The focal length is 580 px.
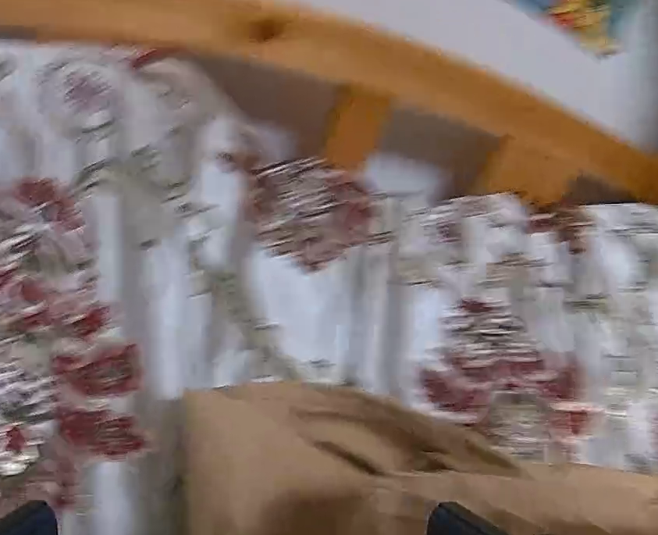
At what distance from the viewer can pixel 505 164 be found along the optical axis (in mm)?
602

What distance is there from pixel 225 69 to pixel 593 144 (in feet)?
1.393

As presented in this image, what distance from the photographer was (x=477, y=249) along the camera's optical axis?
0.521 metres

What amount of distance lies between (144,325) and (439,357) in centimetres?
20.6

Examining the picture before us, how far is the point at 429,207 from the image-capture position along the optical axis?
553 mm

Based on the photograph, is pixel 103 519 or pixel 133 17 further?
pixel 133 17

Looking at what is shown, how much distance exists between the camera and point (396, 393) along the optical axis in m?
0.362

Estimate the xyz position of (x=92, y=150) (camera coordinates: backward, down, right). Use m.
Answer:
(-0.324, -0.075, -0.139)

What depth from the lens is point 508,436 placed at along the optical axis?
0.372m

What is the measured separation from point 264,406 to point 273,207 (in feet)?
0.659

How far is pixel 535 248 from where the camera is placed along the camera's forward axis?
1.806ft

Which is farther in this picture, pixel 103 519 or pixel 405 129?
pixel 405 129

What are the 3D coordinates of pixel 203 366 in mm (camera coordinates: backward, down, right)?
(-307, 54, -68)

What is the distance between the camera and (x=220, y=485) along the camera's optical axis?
0.237 meters

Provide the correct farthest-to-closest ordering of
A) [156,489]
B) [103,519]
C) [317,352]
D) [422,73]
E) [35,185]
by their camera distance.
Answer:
[422,73] → [317,352] → [35,185] → [156,489] → [103,519]

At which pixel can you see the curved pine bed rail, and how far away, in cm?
[159, 9], 40.8 cm

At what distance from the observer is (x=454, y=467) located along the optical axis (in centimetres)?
27.7

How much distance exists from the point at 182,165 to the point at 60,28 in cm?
15.1
